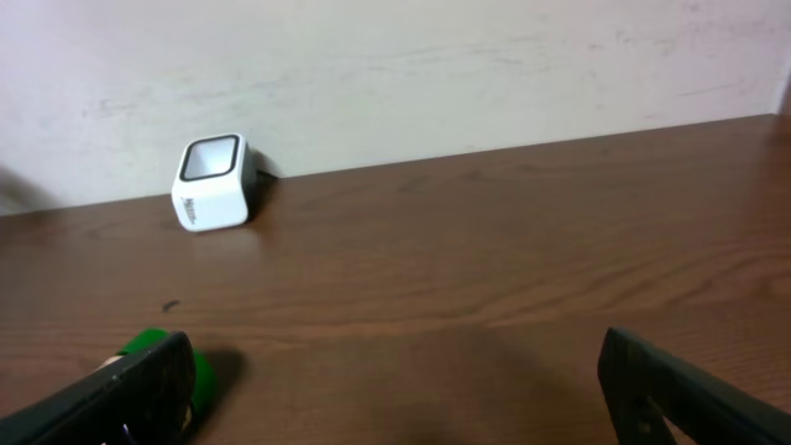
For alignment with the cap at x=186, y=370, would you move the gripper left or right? left
